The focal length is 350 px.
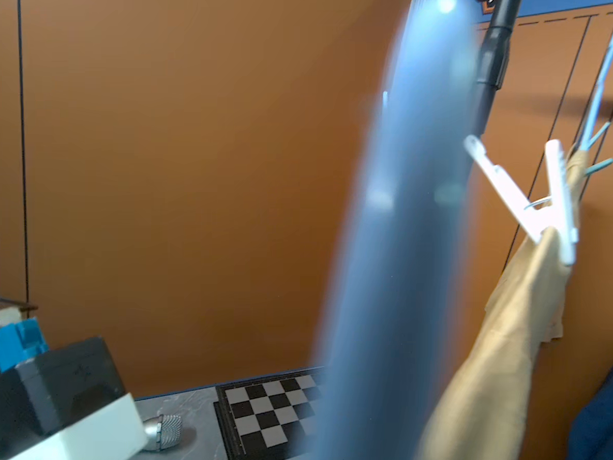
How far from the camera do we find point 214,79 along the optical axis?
24.09 inches

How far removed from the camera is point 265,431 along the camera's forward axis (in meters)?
0.60

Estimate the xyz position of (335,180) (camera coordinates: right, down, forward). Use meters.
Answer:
(0.069, -0.100, 0.760)

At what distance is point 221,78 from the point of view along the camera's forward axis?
0.61 meters

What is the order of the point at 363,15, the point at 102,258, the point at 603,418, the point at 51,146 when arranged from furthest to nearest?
the point at 363,15 → the point at 102,258 → the point at 51,146 → the point at 603,418

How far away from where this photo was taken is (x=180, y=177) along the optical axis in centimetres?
63.7

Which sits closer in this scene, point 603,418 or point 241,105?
point 603,418

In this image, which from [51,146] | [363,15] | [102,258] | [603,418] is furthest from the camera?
[363,15]

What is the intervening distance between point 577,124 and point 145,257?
716mm

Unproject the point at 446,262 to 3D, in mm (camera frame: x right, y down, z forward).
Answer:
(42, 9, 99)

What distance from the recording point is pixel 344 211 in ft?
2.60

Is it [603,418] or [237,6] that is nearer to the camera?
[603,418]

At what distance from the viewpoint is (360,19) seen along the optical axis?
680 millimetres

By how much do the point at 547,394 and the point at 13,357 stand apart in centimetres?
59.3

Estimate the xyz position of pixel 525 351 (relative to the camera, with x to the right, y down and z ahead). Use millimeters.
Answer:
(94, 48, 135)

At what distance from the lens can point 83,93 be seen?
0.56 metres

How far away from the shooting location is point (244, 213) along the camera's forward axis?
27.55 inches

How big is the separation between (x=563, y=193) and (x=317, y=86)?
59.1cm

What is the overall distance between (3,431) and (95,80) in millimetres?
544

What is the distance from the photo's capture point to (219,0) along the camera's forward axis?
58.1cm

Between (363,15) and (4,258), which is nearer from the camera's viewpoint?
(4,258)

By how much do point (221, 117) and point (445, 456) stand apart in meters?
0.63

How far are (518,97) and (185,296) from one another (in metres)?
0.68
